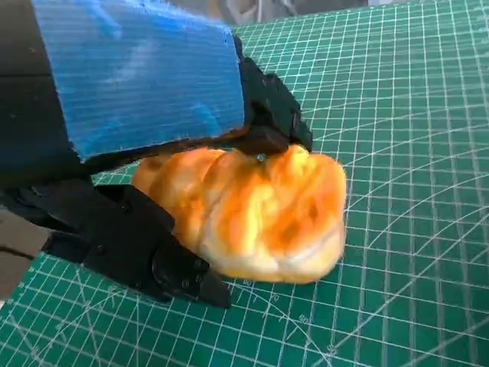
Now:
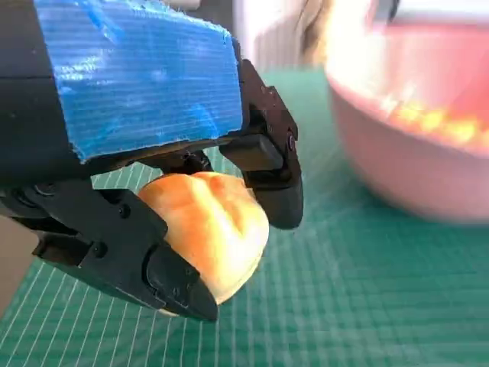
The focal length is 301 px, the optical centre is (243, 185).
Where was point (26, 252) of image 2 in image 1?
out of view
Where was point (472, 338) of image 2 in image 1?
out of view
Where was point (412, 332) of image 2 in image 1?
out of view
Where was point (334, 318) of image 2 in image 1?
out of view
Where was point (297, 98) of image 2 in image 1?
[422, 79]
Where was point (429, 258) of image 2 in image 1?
out of view
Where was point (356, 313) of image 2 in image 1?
out of view
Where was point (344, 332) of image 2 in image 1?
out of view
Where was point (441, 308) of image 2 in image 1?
out of view
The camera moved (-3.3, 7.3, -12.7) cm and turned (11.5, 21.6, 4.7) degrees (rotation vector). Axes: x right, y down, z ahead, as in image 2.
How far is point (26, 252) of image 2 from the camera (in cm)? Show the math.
In image 1: out of view, so can't triangulate
Estimated depth ~ 21.2 cm
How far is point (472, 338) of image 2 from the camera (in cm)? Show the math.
In image 1: out of view, so can't triangulate
Estimated depth ~ 15.6 cm
